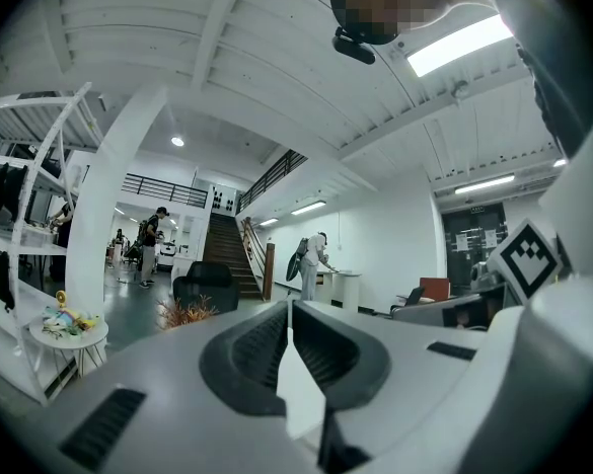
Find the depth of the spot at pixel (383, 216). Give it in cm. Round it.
261

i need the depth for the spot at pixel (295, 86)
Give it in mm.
1100

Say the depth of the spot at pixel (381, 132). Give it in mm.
1458

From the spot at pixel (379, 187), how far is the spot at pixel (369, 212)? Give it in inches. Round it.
21

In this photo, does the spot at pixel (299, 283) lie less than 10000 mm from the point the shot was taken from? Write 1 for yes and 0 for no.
1

